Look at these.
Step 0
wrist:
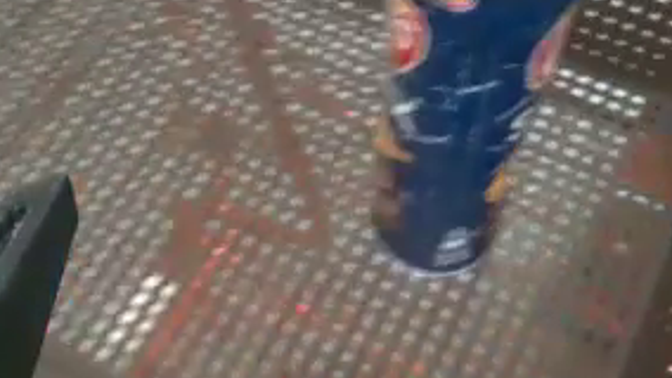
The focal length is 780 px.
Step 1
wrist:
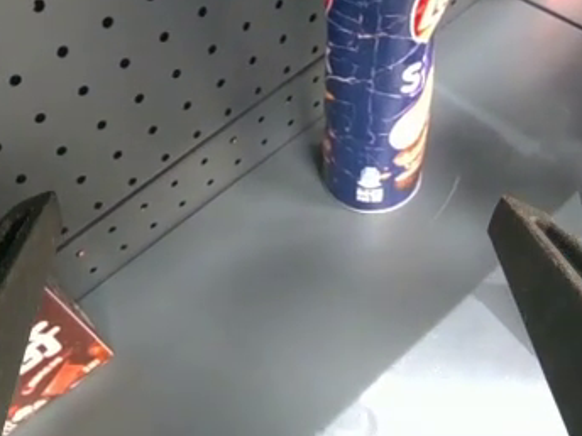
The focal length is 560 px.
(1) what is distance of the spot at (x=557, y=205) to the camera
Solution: 38.7 centimeters
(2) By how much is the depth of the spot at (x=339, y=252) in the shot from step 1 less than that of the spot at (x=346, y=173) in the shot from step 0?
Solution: 5.8 centimeters
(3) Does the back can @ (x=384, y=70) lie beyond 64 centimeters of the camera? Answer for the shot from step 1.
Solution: no
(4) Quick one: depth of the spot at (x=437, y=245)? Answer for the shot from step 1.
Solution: 37.3 centimeters
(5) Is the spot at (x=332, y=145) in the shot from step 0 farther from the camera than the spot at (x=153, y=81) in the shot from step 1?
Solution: yes
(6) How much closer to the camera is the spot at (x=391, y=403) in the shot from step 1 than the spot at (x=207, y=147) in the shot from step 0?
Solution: 11.7 centimeters
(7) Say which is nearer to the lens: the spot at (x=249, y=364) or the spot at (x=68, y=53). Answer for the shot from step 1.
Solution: the spot at (x=68, y=53)
